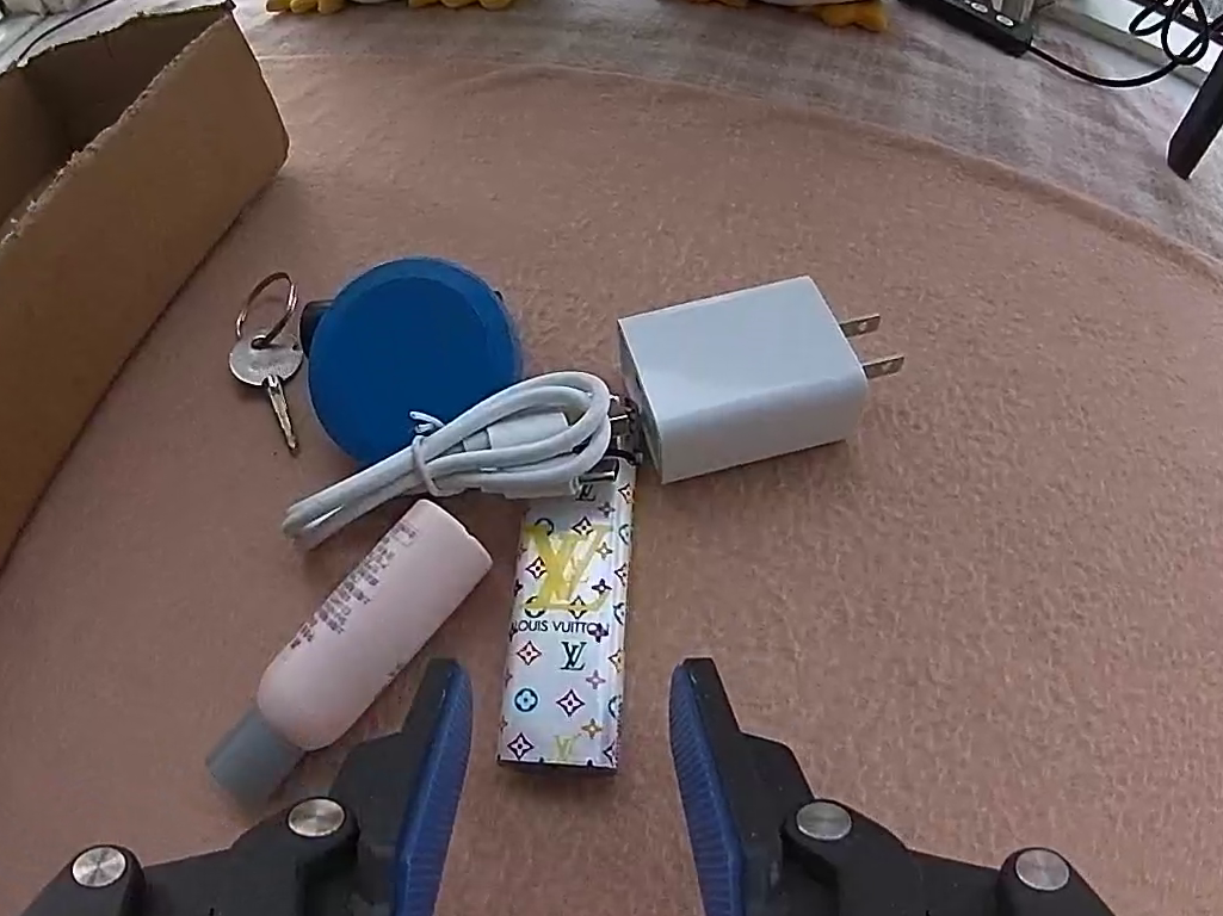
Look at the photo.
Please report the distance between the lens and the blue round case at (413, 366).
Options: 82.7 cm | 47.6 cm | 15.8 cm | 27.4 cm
15.8 cm
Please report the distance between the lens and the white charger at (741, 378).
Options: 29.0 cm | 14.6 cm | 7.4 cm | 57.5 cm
14.6 cm
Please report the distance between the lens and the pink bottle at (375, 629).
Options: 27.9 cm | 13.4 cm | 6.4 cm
13.4 cm
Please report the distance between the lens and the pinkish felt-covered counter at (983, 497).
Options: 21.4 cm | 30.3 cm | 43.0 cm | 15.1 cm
15.1 cm
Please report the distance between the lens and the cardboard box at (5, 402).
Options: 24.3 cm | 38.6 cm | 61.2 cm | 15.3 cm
15.3 cm
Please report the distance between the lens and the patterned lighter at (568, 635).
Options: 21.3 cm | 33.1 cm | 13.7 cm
13.7 cm
